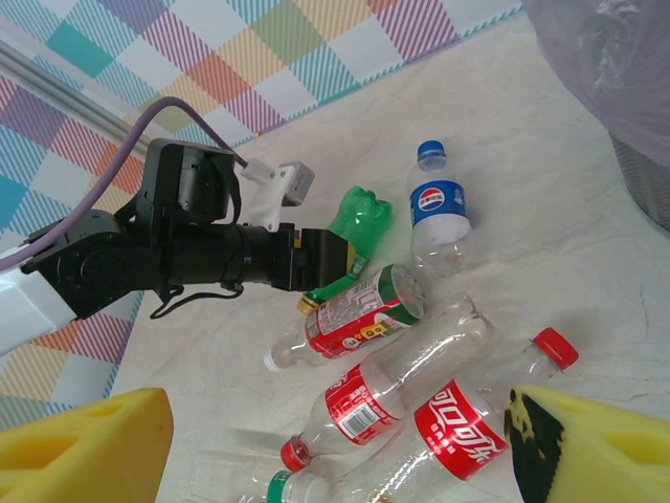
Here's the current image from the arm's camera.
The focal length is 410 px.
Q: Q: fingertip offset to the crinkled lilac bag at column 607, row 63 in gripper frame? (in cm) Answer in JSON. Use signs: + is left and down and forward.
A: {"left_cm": -9.9, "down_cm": -6.9, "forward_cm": 9.6}
